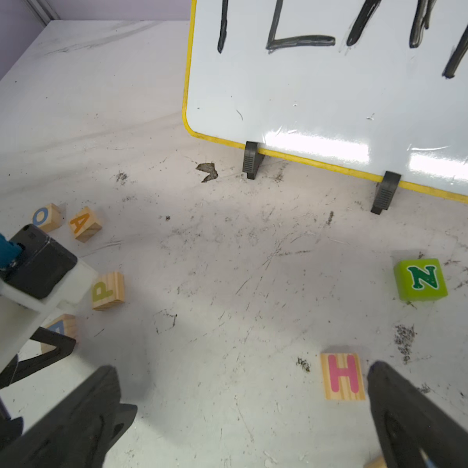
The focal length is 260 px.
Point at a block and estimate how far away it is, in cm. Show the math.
Pixel: (85, 224)
Opposite edges: (73, 235), (95, 215)
Size in the image = sqrt((95 - 73)^2 + (235 - 215)^2) = 30 px
Actual size ≈ 3.4 cm
Depth = focal length * actual size / size in the image = 260 * 3.4 / 30 = 29.5 cm
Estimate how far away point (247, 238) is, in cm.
28.1
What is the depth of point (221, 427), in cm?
21.8
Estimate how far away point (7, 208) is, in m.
0.378
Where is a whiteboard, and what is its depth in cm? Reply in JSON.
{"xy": [315, 100], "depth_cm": 25.7}
